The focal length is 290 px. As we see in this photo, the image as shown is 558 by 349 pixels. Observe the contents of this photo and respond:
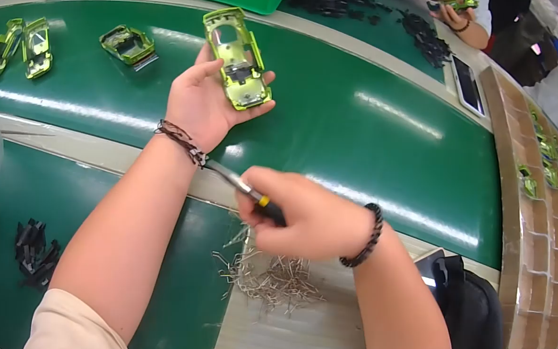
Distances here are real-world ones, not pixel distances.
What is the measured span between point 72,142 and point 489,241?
733 millimetres

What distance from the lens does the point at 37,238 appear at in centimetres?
27.2

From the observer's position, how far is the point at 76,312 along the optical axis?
188 mm

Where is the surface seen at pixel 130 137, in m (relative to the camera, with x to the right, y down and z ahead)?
(-0.197, -0.055, 0.355)

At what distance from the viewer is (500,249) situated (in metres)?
0.443

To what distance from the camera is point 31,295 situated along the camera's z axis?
0.249 metres

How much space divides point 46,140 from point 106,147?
0.106m

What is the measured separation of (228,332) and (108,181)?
0.794 feet

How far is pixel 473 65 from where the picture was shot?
0.604 m

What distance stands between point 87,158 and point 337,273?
359 mm

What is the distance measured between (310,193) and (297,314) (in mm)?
165

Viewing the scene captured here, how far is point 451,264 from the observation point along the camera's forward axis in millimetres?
352

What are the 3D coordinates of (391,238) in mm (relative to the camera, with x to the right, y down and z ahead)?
(106, 56, 252)

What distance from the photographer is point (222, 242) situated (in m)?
0.330

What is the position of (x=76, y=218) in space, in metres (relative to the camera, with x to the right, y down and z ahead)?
(-0.251, 0.047, 0.295)

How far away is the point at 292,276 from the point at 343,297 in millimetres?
75

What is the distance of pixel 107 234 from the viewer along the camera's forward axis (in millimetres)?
232

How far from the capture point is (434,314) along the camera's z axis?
9.95 inches
